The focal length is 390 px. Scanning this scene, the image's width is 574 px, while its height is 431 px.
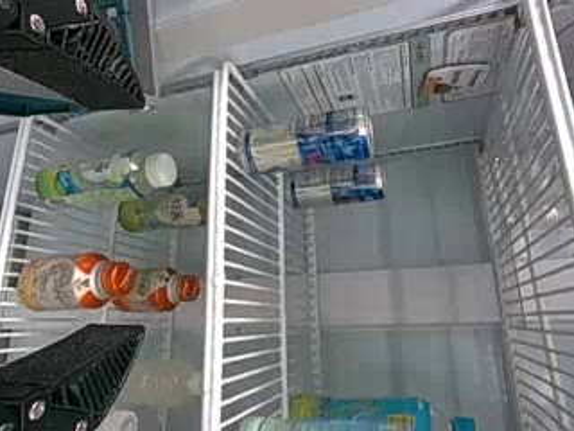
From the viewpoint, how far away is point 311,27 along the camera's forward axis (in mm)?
378

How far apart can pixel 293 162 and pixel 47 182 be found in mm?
318

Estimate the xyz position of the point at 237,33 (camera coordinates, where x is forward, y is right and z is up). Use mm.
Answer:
(384, -49, 181)

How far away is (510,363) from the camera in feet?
1.75

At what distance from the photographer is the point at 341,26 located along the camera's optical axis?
37.5cm

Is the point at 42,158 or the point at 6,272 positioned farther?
the point at 42,158

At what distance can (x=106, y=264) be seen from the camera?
43.9cm

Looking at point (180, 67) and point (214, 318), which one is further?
point (180, 67)

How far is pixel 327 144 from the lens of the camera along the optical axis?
37.6 cm

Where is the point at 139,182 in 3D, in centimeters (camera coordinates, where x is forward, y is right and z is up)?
(45.0, -17.2, 3.9)

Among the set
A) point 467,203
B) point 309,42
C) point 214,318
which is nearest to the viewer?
point 214,318

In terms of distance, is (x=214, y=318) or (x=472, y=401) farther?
(x=472, y=401)

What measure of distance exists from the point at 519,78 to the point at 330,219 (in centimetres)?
36.7

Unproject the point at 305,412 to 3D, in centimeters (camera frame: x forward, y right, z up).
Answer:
(44.7, 2.2, -22.6)

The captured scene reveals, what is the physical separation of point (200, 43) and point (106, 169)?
0.591 feet

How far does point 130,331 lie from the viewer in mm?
159

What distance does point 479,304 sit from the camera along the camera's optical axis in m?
0.57

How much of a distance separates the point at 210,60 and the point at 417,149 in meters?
0.37

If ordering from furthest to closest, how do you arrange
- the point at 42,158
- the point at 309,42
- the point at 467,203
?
the point at 467,203 > the point at 42,158 > the point at 309,42

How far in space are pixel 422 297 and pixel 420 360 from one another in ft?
0.31

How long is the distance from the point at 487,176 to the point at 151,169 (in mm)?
483

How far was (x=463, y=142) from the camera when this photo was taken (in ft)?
1.99

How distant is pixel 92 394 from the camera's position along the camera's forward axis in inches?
5.09
